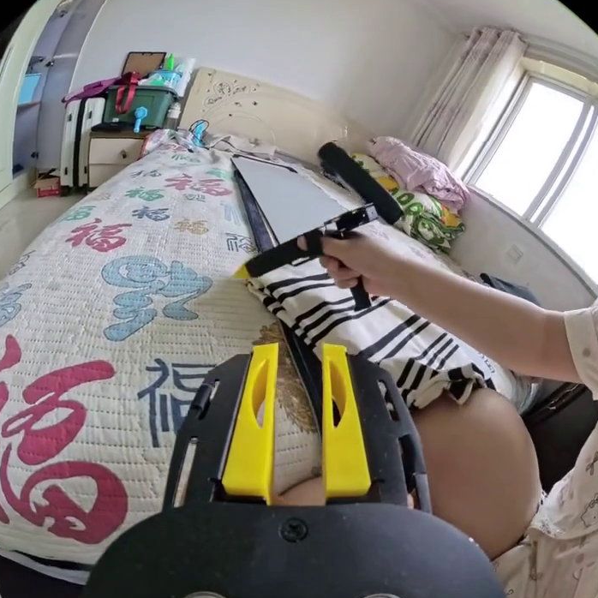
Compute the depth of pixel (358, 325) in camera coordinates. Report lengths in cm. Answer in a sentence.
Pixel (358, 325) sits 42.6 cm from the camera.
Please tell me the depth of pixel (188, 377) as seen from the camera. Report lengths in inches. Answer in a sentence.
Pixel (188, 377) is at a depth of 10.5 in.
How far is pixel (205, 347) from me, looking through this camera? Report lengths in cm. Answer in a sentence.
Along the camera's viewing axis, pixel (205, 347) is 31.3 cm out.
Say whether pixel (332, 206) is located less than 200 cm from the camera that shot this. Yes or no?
yes
